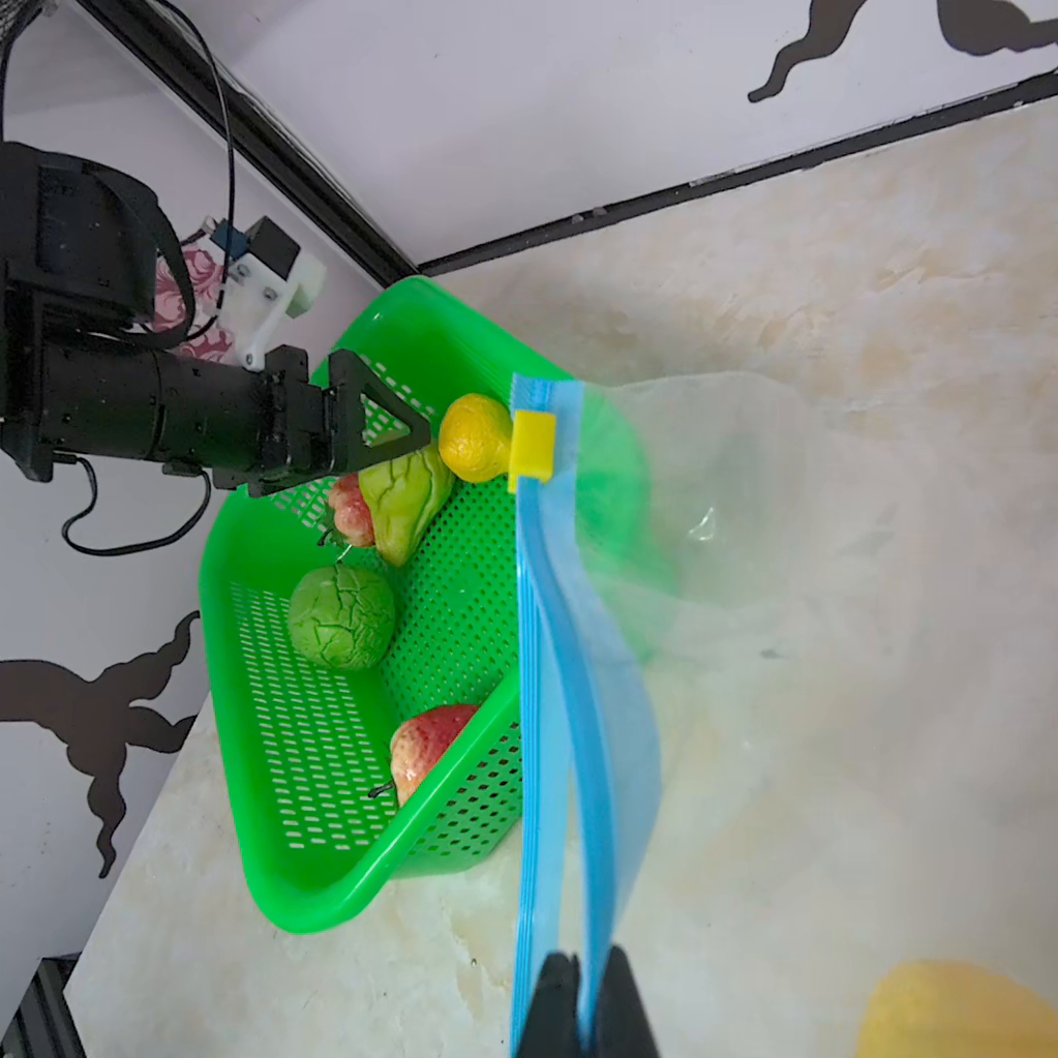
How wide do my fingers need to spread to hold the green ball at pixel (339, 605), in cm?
about 6.8 centimeters
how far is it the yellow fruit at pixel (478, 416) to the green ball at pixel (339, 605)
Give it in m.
about 0.146 meters
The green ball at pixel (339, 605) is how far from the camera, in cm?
about 45.1 centimeters
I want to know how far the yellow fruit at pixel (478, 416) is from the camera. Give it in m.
about 0.458 meters
